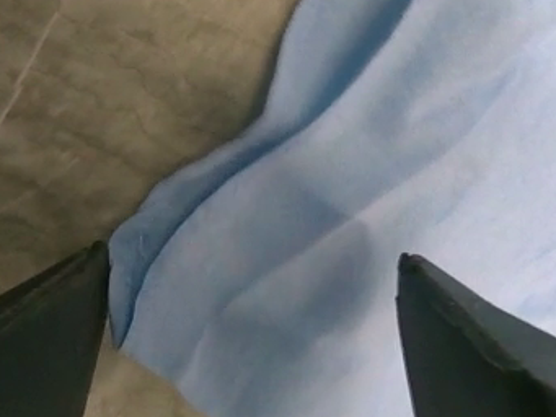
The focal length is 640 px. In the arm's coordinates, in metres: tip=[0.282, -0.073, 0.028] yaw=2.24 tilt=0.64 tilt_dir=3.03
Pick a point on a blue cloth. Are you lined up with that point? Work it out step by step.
Blue cloth: pixel (537, 85)
Where the gripper would land, going straight down: (220, 228)
Offset right in the image ~ 0.101 m
Offset up in the image ~ 0.026 m
Image right, in the arm's axes = (cos(yaw), sin(yaw)) = (cos(2.24), sin(2.24)) = (-0.620, 0.784)
Image up, in the arm's axes = (-sin(yaw), cos(yaw)) = (-0.784, -0.620)
Move = offset right * image right + offset up * image up = 0.101 * (-0.620, 0.784) + 0.026 * (-0.784, -0.620) = (-0.083, 0.063) m
Goal = tip + move = (0.282, -0.073) + (-0.083, 0.063) = (0.199, -0.010) m
Distance to move = sqrt((-0.083)**2 + 0.063**2) = 0.104 m
Lined up (within 0.02 m)? 0.104 >= 0.02, so no
